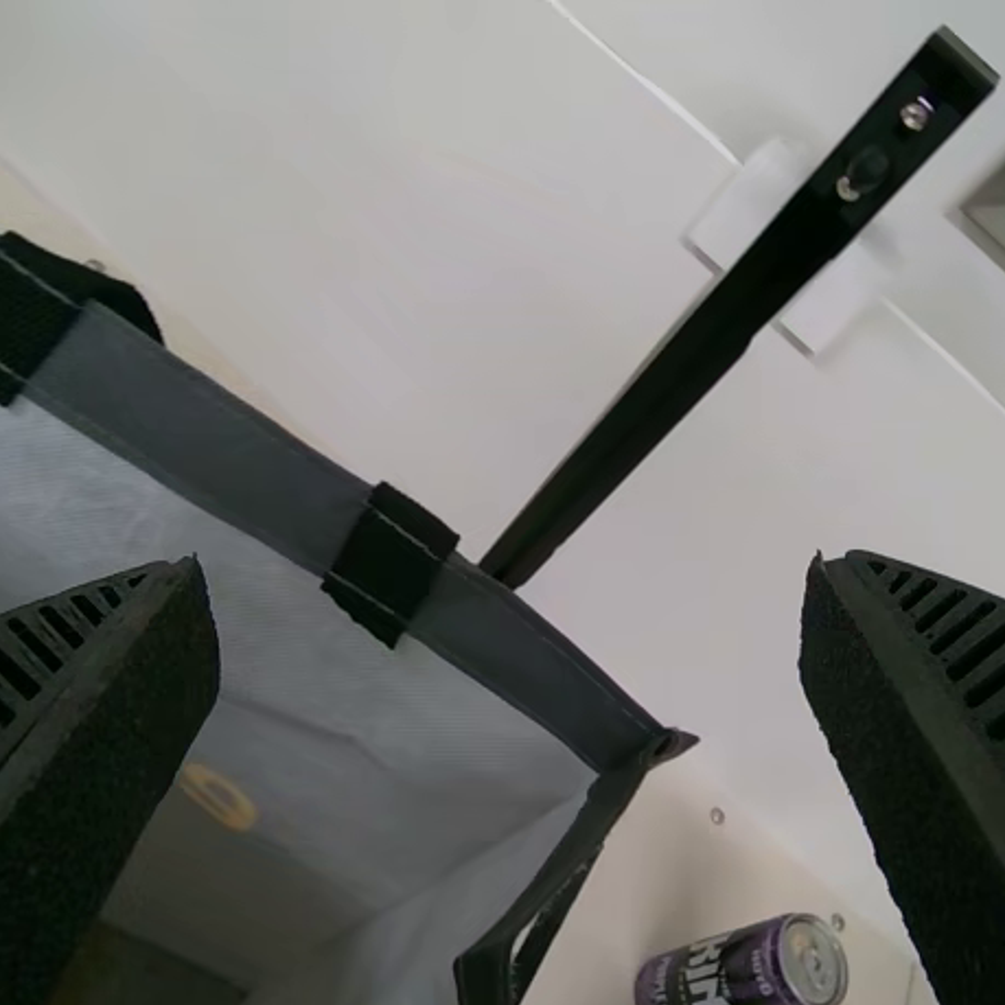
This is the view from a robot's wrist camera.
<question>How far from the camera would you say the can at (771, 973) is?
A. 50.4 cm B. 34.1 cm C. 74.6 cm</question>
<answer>A.</answer>
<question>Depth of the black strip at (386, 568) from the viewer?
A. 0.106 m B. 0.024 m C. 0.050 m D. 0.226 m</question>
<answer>D.</answer>
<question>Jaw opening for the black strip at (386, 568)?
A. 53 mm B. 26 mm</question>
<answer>B.</answer>
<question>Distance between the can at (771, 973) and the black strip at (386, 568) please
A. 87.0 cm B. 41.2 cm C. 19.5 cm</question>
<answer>B.</answer>
